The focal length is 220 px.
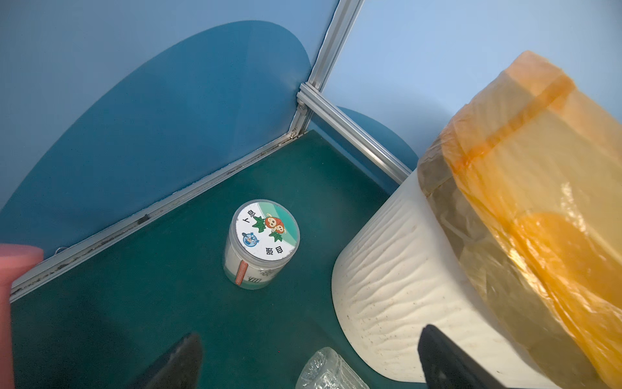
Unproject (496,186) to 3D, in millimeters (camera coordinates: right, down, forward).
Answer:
(121, -14, 139)

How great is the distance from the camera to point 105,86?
0.187 metres

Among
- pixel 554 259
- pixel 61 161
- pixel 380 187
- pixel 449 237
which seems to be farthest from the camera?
pixel 380 187

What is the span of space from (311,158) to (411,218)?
328 millimetres

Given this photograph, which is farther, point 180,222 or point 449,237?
point 180,222

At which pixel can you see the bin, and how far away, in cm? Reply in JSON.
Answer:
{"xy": [404, 286], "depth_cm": 20.9}

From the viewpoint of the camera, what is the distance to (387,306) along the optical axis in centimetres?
23.0

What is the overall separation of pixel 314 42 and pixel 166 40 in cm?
29.0

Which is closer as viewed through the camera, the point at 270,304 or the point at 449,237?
the point at 449,237

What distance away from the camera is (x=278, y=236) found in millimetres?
252

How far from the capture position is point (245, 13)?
9.99 inches

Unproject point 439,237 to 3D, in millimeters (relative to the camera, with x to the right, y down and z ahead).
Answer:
(107, 21, 175)

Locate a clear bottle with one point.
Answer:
(322, 371)

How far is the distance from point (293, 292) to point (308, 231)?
0.105 meters

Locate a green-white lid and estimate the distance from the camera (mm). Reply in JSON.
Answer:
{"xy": [262, 244], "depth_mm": 239}

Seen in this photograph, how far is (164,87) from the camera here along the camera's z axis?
0.229 metres

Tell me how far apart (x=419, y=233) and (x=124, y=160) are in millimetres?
316

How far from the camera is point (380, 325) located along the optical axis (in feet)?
0.799

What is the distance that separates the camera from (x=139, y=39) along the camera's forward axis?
0.186 metres

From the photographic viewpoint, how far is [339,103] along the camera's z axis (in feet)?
1.665
